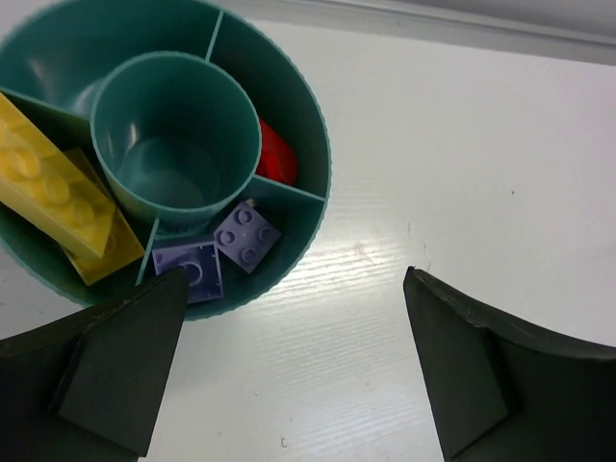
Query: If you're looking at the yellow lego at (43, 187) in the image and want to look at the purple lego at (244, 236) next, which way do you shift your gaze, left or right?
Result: Right
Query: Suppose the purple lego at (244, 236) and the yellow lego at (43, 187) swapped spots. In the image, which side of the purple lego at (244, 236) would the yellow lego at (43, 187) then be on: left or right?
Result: Right
